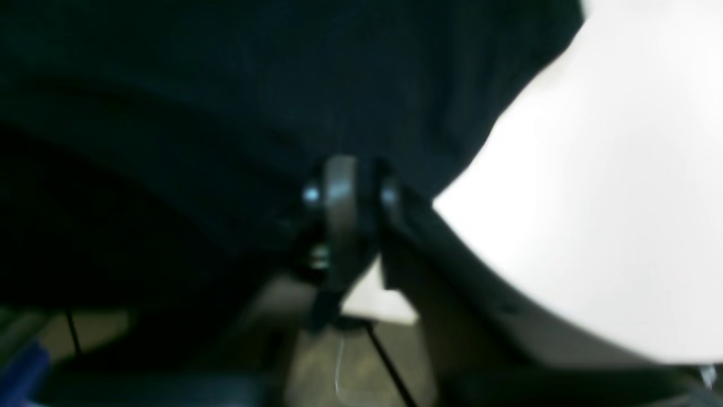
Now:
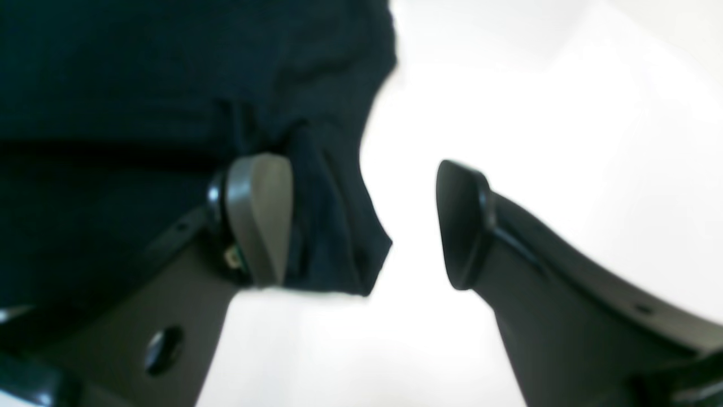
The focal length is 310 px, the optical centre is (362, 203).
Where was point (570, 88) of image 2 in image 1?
out of view
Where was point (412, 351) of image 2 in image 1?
[580, 154]
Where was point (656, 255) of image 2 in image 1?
out of view
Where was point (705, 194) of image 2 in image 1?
out of view
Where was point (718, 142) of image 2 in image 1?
out of view
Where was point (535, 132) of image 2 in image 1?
out of view
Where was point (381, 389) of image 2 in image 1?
[542, 185]
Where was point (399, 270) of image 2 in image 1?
[596, 51]
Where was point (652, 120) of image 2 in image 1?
out of view
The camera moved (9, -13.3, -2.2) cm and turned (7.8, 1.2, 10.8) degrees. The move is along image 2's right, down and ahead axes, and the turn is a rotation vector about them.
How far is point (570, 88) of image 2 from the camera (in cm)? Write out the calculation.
In image 1: out of view, so can't triangulate
Estimated depth ≈ 27.2 cm
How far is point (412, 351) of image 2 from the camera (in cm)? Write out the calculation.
In image 1: (580, 154)
Lens distortion: small
Corrected for the turn = (580, 154) rotated by (-7.8, -1.2, -10.8) degrees = (558, 159)
Disparity in y = 159 − 351 = -192 px
Pixels from centre = 159 − 203 = -44 px
Depth = (focal length × move down − pixels from centre × move ahead) / disparity = (310 × (-13.3) − (-44) × (-2.2)) / (-192) = (-4123 − 96.8) / (-192) = -4219.8 / (-192) = 22.0 cm
